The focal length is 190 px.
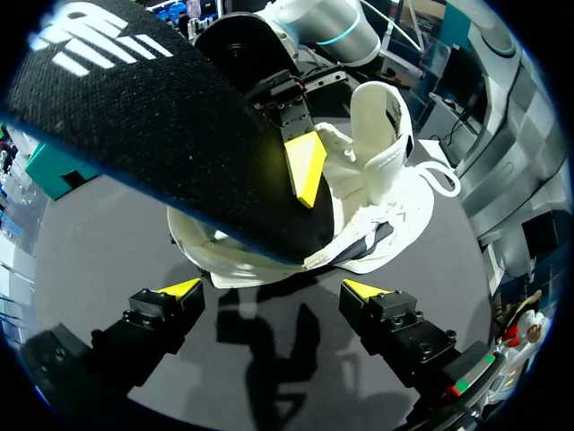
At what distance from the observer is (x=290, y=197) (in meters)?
0.099

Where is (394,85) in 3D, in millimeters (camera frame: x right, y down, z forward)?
(2053, -2336, 2379)

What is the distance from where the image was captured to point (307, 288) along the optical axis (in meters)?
0.182

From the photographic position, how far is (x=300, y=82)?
0.402 ft

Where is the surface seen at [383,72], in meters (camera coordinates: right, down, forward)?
(1.998, -2.774, 2.501)

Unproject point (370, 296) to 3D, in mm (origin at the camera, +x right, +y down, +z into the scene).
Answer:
(43, 39, 78)

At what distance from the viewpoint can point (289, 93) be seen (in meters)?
0.121

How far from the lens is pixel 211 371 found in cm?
13.3

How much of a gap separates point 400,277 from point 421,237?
7.3cm

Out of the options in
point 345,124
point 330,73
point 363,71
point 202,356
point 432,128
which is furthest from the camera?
point 363,71

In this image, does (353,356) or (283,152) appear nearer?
(283,152)

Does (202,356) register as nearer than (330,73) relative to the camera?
No

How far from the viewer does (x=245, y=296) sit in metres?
0.175

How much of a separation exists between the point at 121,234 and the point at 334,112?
1.417 ft

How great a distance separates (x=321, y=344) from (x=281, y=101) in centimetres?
22.0

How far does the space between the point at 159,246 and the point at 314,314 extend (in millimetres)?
191

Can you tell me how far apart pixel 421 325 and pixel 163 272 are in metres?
0.230

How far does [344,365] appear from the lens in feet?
0.464

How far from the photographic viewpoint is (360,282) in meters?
0.186

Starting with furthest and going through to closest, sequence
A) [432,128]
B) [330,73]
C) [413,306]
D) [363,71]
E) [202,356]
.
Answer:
[363,71] → [432,128] → [202,356] → [330,73] → [413,306]

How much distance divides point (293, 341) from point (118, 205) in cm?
30.2

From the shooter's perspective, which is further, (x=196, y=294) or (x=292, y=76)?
(x=292, y=76)

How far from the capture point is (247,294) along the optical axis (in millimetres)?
176
